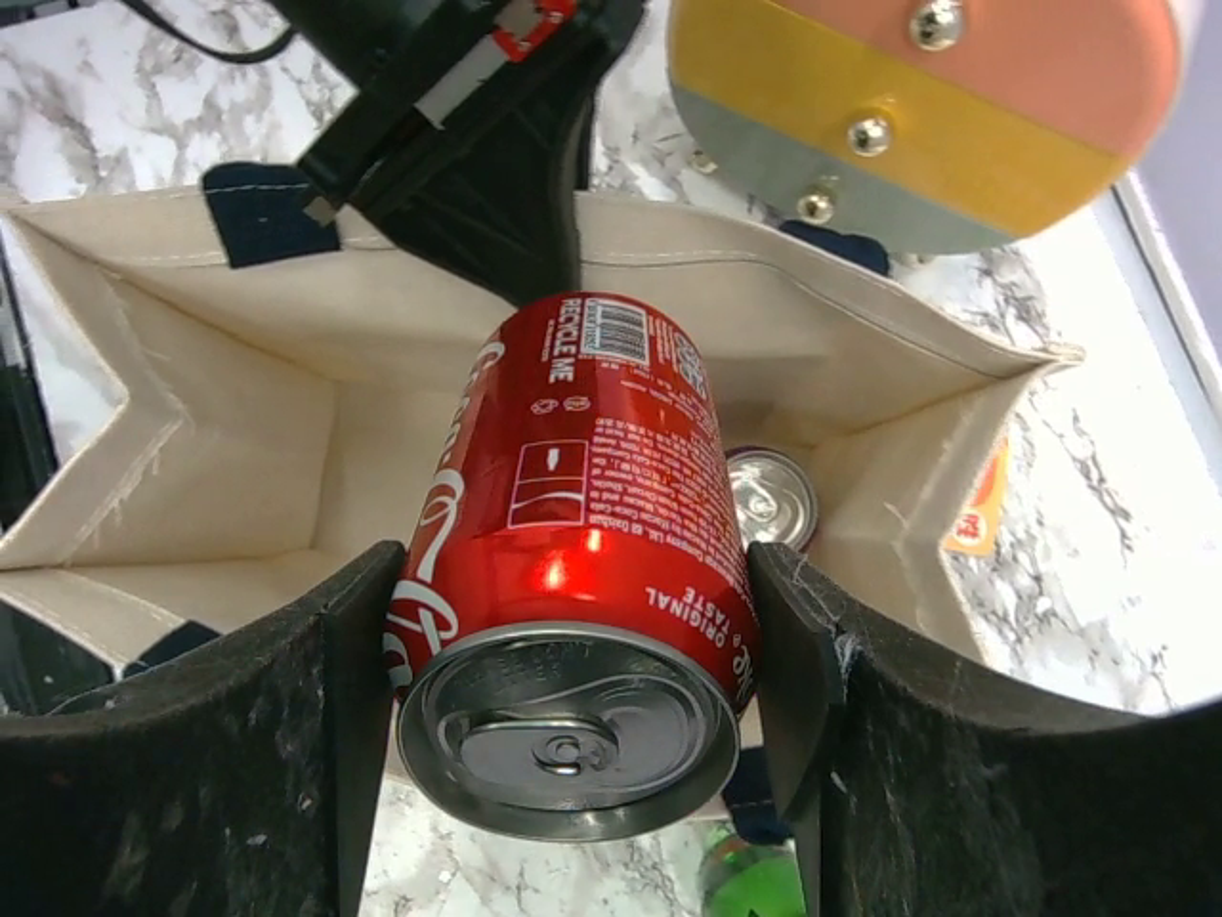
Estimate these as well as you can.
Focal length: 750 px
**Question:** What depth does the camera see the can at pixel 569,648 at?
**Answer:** It's 109 mm away.

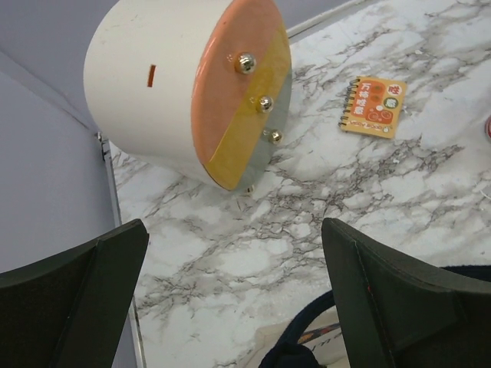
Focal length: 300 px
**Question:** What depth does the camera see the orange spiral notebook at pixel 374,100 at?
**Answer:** It's 477 mm away.

